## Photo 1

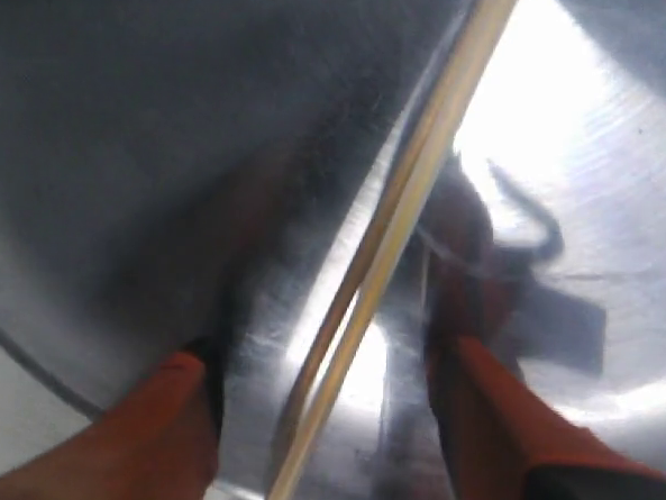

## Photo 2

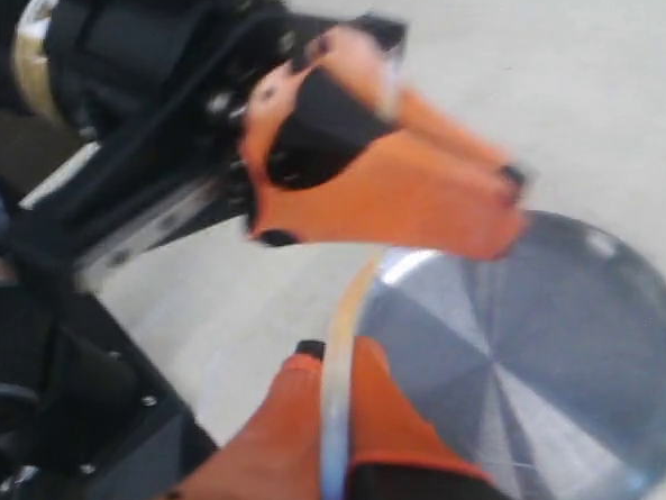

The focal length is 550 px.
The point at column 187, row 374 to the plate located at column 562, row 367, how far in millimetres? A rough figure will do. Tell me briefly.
323 mm

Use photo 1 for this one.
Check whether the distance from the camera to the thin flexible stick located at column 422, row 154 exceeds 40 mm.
Yep

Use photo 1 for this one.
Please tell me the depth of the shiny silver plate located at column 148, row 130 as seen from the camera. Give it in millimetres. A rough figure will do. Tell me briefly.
108 mm, roughly.

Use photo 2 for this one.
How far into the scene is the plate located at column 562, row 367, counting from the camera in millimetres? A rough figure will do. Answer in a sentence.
It's roughly 392 mm from the lens.

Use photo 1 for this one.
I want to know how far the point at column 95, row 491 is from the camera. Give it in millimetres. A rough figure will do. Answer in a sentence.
That's 64 mm.

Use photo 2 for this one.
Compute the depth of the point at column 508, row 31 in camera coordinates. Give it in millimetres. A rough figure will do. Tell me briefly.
About 606 mm from the camera.

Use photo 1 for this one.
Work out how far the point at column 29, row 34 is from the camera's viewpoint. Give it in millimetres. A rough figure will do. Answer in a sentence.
It's roughly 102 mm from the lens.

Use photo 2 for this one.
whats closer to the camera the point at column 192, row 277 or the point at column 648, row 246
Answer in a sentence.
It's the point at column 648, row 246.

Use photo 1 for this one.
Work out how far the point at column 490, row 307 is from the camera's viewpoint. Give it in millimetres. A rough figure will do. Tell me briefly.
Roughly 117 mm from the viewpoint.

